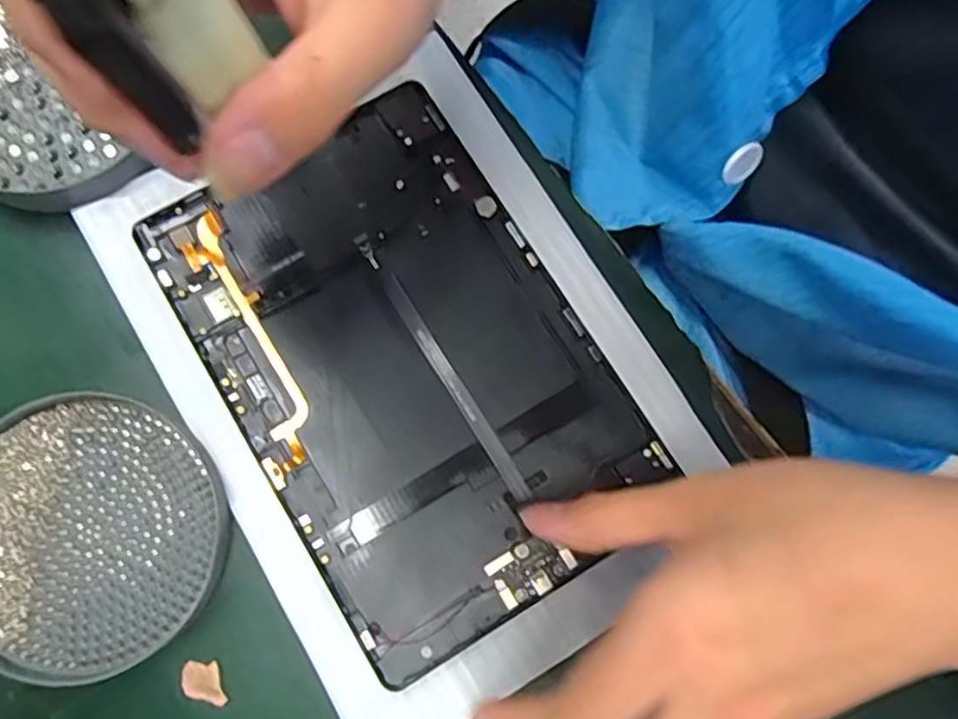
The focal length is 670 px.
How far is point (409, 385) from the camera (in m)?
0.30
